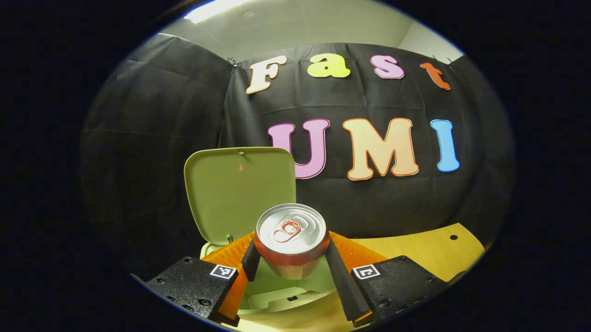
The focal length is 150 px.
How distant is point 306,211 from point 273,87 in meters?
0.787

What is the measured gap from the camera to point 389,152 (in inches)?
20.54

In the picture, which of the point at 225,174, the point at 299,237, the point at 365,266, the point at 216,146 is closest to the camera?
the point at 365,266

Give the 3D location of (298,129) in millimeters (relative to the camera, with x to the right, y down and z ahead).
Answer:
(16, -192, 637)

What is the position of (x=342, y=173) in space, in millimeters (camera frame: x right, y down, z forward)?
(200, 30, 595)

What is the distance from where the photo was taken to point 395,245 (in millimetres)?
462

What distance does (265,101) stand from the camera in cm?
69.0

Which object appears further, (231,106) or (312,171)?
(231,106)

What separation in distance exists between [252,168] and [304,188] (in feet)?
1.463

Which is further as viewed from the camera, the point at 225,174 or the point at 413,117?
the point at 413,117

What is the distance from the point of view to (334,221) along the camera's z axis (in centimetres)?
62.1

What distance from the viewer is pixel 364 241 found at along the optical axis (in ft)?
1.770

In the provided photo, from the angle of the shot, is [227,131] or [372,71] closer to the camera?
[372,71]

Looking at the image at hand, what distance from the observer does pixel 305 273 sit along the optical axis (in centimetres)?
11.3

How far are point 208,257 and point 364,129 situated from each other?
64.9cm

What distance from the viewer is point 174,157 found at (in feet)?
1.553

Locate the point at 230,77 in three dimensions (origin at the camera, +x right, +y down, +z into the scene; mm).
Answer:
(-456, -716, 758)

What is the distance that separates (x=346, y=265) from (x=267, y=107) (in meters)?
0.769

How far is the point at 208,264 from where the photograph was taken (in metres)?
0.061

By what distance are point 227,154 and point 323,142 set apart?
0.468 meters

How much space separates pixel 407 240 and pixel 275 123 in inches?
36.54

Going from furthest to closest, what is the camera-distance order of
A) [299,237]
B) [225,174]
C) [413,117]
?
[413,117], [225,174], [299,237]

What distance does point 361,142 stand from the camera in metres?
0.558
